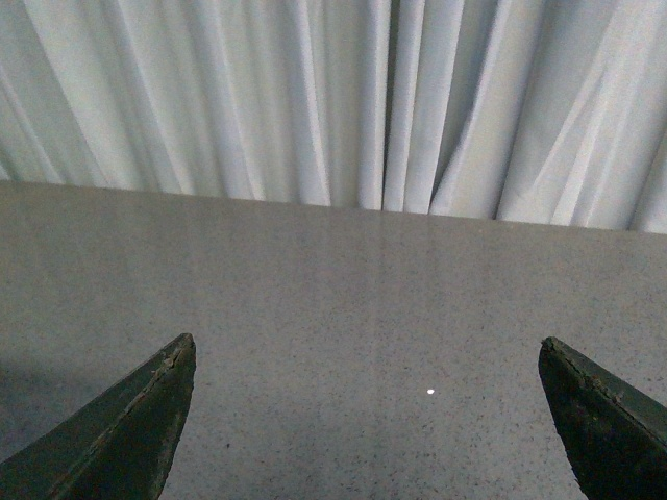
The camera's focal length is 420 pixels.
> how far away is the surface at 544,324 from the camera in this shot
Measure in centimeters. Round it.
Looks like 44cm.
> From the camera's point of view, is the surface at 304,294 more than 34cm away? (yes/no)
Yes
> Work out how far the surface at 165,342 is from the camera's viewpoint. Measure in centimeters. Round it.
Somewhere near 43cm.
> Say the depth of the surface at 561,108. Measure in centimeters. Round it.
Looks like 51cm.
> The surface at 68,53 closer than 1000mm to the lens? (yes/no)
Yes
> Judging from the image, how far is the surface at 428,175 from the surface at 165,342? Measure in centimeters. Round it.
They're about 42cm apart.
